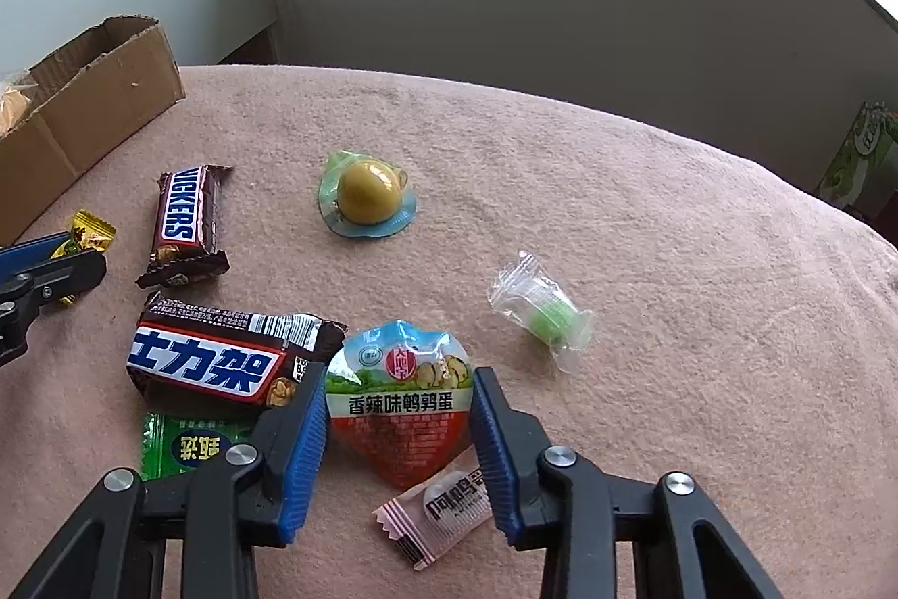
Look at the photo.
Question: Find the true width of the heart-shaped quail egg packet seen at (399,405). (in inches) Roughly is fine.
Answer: 2 in

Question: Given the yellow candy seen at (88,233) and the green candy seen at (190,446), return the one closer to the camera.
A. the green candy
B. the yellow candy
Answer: A

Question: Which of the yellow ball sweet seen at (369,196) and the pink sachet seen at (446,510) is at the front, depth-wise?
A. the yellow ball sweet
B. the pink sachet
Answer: B

